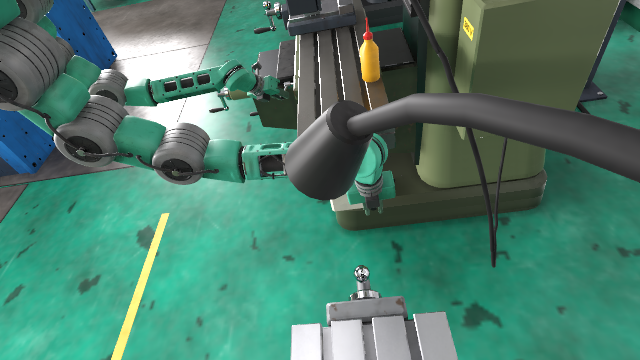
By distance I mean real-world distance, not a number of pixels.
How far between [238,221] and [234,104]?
1.223 m

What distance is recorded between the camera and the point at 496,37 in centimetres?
106.4

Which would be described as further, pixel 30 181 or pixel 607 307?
pixel 30 181

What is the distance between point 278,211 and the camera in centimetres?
207.0

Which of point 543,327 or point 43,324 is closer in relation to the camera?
point 543,327

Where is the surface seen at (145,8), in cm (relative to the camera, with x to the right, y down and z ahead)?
(-239.4, -235.3, 495.4)

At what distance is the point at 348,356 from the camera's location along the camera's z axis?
1.880ft

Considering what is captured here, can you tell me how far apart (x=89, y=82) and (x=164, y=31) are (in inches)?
146.18

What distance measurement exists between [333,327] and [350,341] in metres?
0.037

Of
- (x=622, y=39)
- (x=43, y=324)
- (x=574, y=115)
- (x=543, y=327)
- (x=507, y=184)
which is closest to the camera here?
(x=574, y=115)

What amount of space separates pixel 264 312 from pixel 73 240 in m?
1.367

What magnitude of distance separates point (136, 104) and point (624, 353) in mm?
1909

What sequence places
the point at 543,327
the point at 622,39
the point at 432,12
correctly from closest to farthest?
the point at 432,12, the point at 543,327, the point at 622,39

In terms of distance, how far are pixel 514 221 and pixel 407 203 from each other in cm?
53.4

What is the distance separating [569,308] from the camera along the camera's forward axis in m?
1.459

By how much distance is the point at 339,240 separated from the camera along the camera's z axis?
6.124 feet

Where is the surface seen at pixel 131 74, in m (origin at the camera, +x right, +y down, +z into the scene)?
(-1.887, -1.056, 3.615)

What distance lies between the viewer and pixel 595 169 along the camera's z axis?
189.6 cm

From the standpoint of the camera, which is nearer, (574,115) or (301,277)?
(574,115)

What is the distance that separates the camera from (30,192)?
8.493 ft

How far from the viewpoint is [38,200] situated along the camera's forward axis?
8.239 feet

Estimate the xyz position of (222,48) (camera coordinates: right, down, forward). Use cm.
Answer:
(-99.3, -133.9, 367.8)

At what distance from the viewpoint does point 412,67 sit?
138.1 cm
